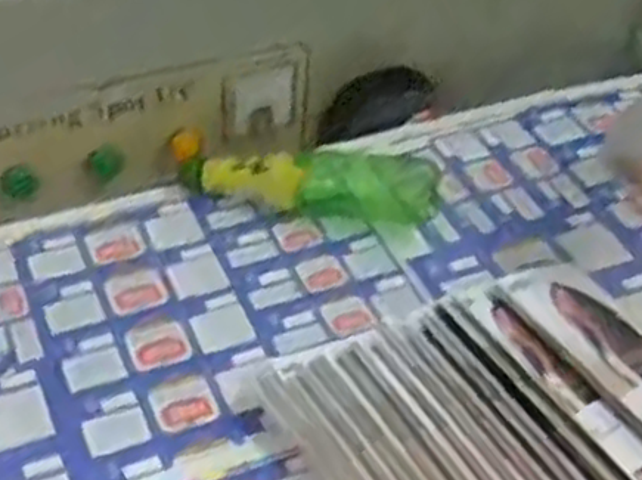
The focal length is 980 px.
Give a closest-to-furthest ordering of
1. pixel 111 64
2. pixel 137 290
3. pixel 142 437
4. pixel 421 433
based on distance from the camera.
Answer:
pixel 421 433, pixel 142 437, pixel 137 290, pixel 111 64

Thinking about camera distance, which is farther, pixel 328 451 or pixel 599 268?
pixel 599 268

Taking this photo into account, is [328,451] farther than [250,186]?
No

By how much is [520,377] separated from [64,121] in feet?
1.514

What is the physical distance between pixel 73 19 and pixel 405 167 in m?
0.307

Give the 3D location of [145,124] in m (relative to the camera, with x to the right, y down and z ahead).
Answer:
(-0.158, -0.103, 0.876)

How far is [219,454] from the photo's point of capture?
656 millimetres

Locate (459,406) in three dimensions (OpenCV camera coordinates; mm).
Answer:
(85, 102, 600)

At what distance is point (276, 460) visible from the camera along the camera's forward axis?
647 millimetres

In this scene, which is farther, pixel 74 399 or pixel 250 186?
pixel 250 186

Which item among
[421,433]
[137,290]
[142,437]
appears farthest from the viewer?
[137,290]

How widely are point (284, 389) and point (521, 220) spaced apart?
31.5cm

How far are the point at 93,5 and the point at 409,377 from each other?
43.1 centimetres

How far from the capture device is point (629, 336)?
741 mm

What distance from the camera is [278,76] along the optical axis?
90.2cm

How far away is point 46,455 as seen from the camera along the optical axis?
2.113 feet

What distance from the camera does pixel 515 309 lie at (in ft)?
2.401

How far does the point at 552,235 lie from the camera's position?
846 mm

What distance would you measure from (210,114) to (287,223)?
0.495ft

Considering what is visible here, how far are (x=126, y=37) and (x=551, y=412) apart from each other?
1.604ft

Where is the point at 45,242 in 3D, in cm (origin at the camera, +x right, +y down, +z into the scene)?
(-22.7, 0.2, 79.5)

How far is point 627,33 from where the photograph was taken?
44.62 inches

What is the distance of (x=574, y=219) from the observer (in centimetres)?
85.8
